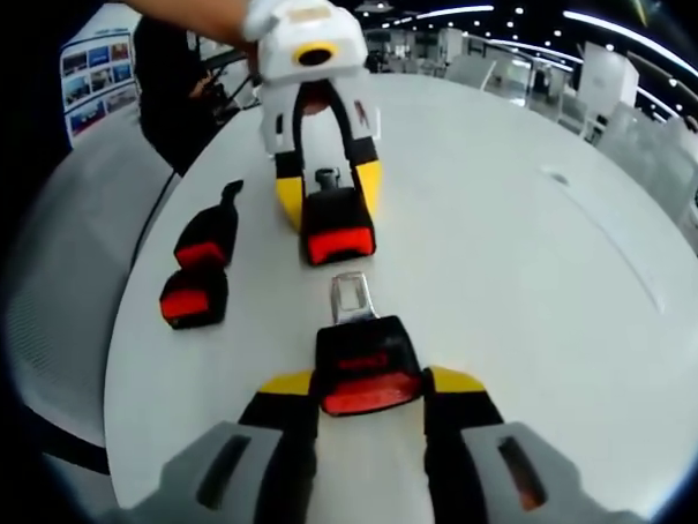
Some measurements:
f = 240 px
Could you estimate how far the point at x=493, y=364 is from the camera? Give it in mm.
about 119 millimeters
How far does the camera sit from the point at x=158, y=284? Give it in mm.
about 185 millimeters
How far are the point at x=564, y=321 and the point at x=158, y=284 from each other? Give it in mm.
about 355 millimeters
Is the point at x=425, y=64 further away from the camera than the point at x=515, y=419?
yes
distance from camera to the point at x=564, y=321? Give it in mm.
about 126 millimeters
Estimate the distance from the camera to the point at x=220, y=209. Give it in mm.
about 208 millimeters
